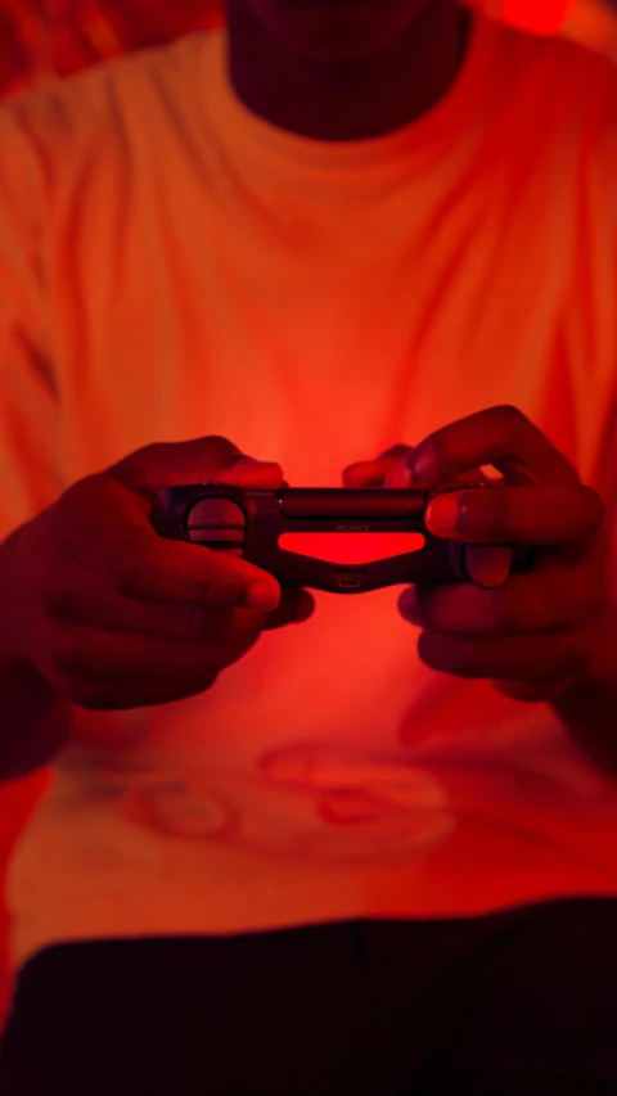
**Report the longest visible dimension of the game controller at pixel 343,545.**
15.7 cm

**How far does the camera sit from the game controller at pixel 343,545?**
53.6 cm

